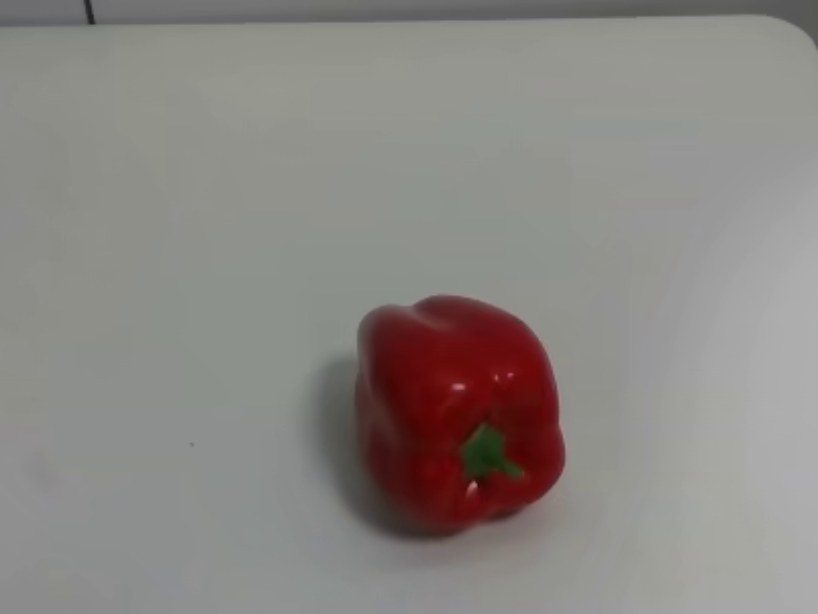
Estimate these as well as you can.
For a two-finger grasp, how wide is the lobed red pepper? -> About 73 millimetres
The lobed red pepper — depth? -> About 420 millimetres
